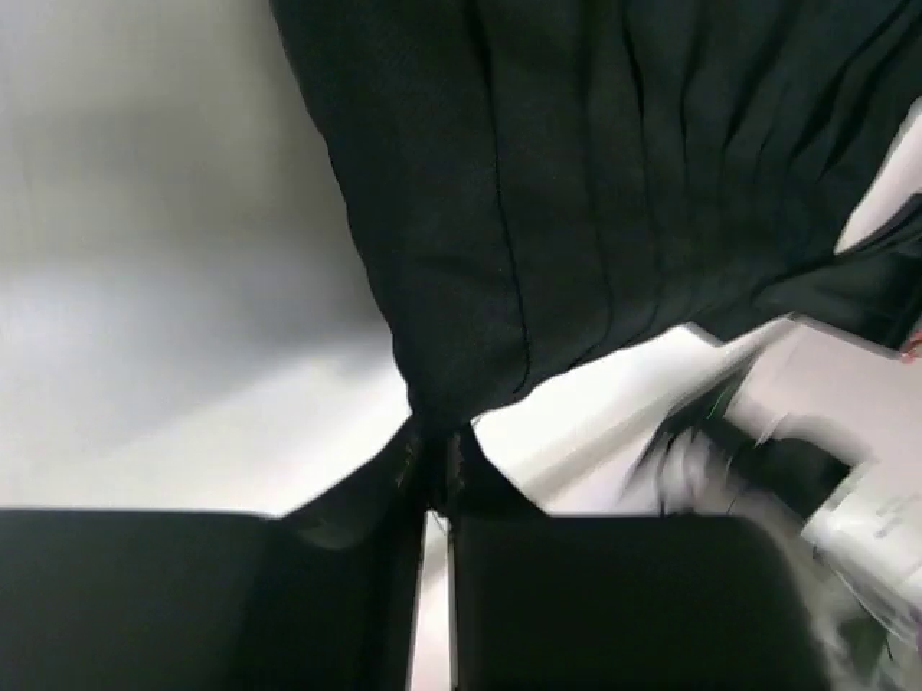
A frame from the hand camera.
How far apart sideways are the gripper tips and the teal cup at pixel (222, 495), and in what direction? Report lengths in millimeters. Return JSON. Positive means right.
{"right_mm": null}
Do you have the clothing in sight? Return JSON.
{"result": true}
